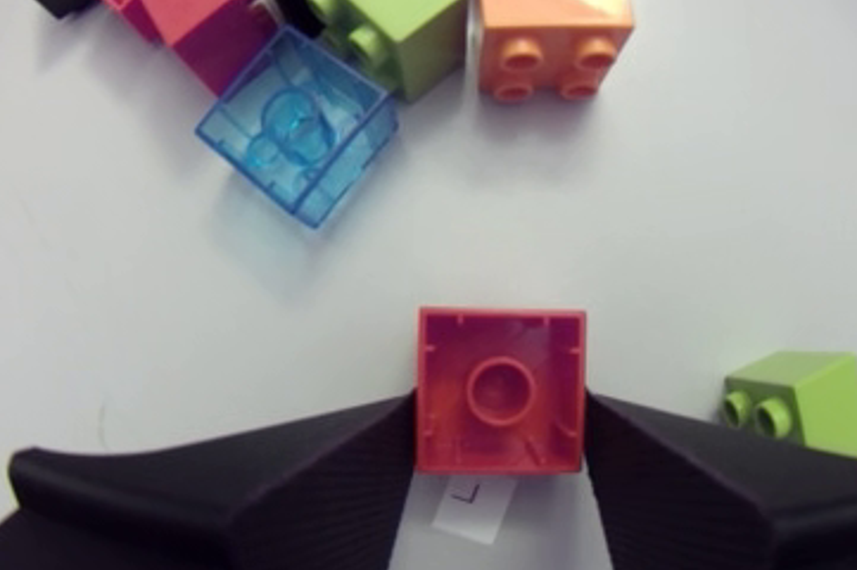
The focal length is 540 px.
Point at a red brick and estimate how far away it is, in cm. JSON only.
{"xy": [502, 381], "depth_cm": 9.7}
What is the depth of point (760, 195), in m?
0.13
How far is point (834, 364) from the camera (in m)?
0.10
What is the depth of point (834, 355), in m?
0.10
